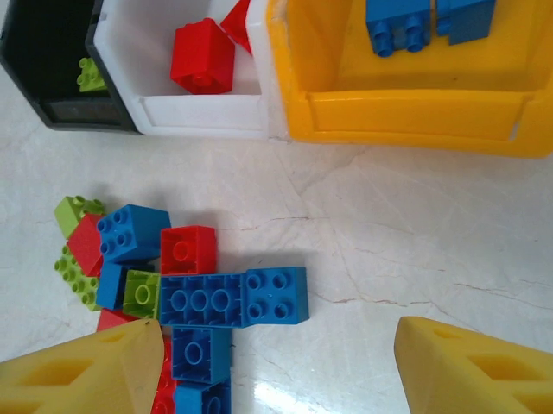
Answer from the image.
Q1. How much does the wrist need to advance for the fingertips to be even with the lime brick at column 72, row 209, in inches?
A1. 6.7

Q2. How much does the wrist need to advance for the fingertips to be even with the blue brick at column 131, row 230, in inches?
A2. 5.0

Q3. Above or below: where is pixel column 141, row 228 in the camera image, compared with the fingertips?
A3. above

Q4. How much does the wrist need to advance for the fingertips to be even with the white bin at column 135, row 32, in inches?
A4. 7.0

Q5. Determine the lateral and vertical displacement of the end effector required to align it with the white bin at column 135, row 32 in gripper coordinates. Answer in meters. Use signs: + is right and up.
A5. -0.091, 0.079

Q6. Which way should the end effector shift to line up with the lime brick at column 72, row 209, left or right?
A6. left

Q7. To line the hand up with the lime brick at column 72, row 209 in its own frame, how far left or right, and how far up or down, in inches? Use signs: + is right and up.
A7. -6.4, -1.8

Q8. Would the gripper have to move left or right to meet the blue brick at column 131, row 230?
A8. left

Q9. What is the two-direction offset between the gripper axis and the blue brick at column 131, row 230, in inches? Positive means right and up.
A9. -3.8, -1.6

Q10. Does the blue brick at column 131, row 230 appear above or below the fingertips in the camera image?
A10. above

